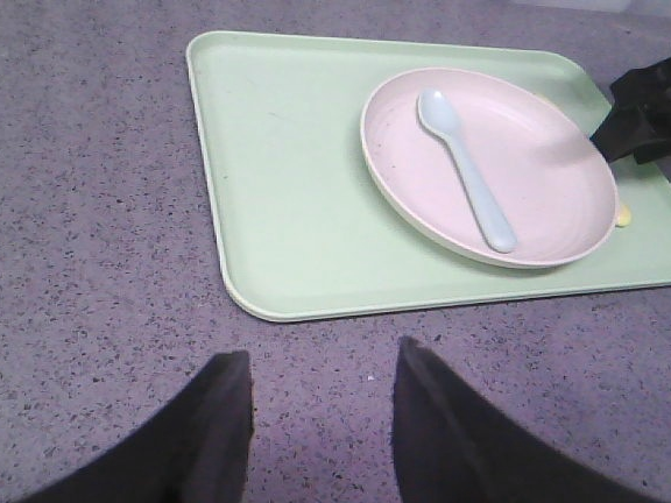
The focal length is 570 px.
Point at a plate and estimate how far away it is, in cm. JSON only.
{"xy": [550, 181], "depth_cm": 45.3}
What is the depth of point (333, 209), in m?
0.389
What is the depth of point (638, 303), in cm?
40.3
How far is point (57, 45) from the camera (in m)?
0.426
